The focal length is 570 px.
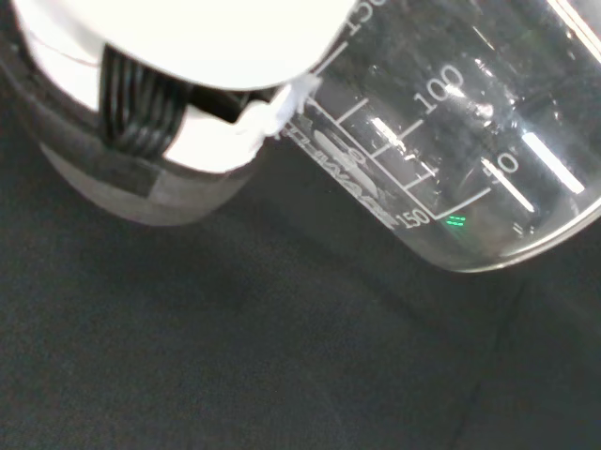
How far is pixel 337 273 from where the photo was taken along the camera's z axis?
30.3cm

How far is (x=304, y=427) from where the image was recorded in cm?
29.5

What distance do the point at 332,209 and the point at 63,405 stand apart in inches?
6.08

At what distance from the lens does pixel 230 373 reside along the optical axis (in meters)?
0.276

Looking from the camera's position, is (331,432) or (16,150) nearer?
(16,150)

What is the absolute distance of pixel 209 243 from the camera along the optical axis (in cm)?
27.1

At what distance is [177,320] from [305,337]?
0.068 metres

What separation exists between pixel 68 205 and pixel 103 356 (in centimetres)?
6.7

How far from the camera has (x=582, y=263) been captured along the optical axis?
384 mm

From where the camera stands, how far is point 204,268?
0.886 feet

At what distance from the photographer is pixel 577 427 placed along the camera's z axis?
0.388 meters

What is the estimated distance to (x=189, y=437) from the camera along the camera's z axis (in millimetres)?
267

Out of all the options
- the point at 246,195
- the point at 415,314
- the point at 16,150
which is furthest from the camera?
the point at 415,314

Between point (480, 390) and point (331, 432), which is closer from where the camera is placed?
point (331, 432)

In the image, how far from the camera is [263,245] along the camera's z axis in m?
0.283

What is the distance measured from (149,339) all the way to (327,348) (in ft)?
0.303

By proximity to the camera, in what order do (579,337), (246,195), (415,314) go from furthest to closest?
(579,337) > (415,314) > (246,195)

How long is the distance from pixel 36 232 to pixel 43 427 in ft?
0.267

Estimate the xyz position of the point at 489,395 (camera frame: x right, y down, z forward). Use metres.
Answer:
(0.113, 0.103, 0.352)

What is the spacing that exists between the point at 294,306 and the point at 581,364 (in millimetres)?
220

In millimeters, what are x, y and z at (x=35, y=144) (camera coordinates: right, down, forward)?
(-109, -33, 237)

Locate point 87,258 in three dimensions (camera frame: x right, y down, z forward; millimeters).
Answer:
(-92, 14, 247)

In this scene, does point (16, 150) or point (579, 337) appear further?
point (579, 337)
